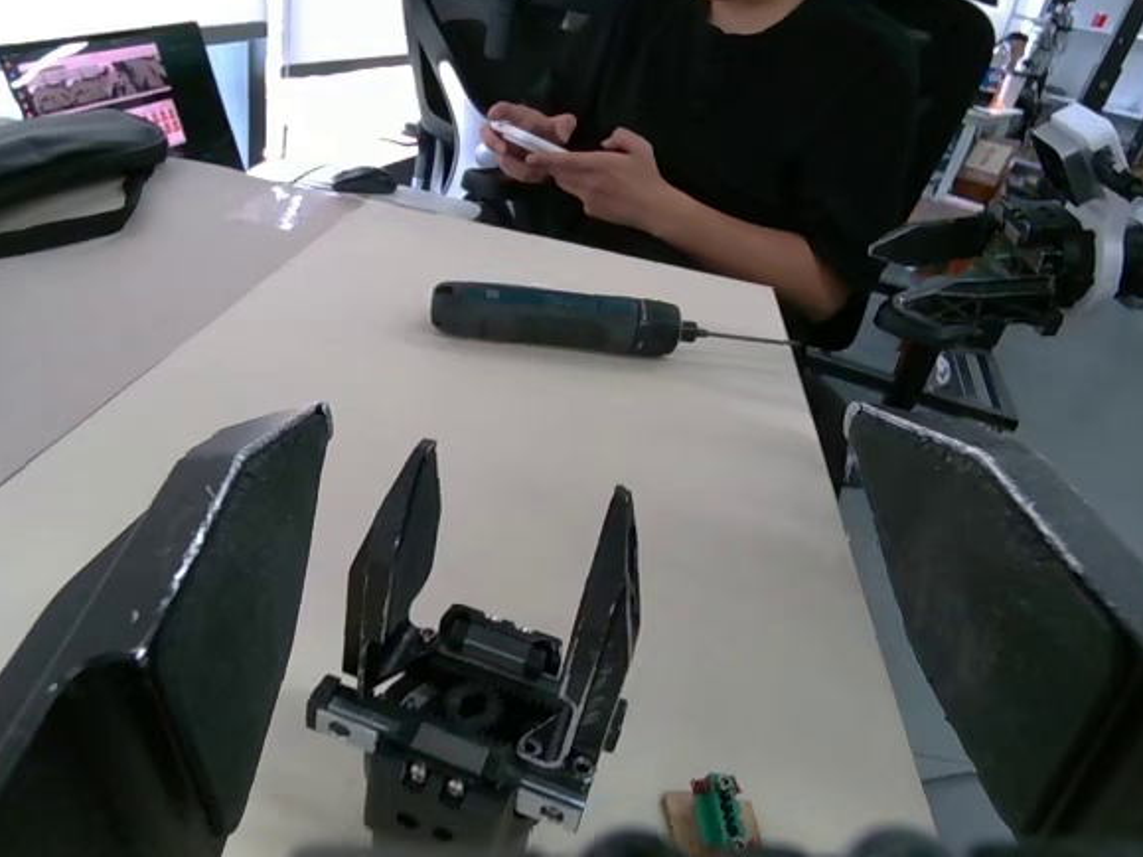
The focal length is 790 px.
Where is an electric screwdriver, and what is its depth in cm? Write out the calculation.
Position in the image: (466, 309)
Edge pixels: (607, 353), (612, 298)
Size in the image = sqrt((612 - 607)^2 + (353 - 298)^2) = 55 px
Real size: about 3.7 cm
Depth = focal length * real size / size in the image = 790 * 3.7 / 55 = 53.1 cm
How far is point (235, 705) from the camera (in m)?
0.072
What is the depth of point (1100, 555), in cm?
6.4
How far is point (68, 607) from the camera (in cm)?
6.2
